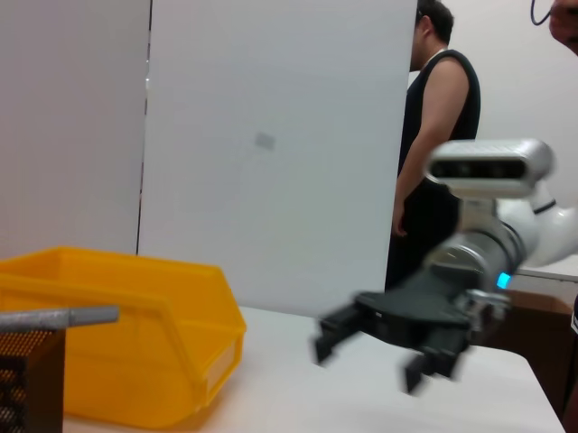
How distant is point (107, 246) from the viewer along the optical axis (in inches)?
32.04

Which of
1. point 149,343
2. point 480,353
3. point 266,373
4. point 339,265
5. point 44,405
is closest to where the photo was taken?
point 44,405

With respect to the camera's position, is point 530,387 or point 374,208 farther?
point 374,208

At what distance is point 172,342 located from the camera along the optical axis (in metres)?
0.442

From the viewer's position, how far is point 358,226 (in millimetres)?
835

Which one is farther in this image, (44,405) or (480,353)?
(480,353)

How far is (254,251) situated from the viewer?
866 millimetres

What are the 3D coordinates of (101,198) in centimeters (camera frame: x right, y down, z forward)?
(-25.6, -3.0, 78.2)

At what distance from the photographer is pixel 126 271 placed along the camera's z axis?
22.72 inches

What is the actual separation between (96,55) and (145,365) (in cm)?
45.9

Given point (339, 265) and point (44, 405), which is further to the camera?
point (339, 265)

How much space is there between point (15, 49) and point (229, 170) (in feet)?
1.151

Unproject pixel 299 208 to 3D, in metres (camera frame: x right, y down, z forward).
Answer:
(0.026, -0.016, 0.847)

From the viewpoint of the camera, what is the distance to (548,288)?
280.0 cm

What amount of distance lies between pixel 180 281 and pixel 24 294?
0.502 feet

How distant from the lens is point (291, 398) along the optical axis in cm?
55.6

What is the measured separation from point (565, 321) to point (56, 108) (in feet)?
7.605

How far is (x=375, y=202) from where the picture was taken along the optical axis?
0.828m

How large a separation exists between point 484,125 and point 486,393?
2177mm

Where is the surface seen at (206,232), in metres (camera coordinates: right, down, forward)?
(-0.122, 0.021, 0.877)

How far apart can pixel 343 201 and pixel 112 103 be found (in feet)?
1.194

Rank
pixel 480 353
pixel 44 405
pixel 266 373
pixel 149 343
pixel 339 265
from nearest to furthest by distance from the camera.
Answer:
pixel 44 405 → pixel 149 343 → pixel 266 373 → pixel 480 353 → pixel 339 265

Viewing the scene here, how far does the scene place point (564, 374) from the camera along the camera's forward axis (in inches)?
93.65
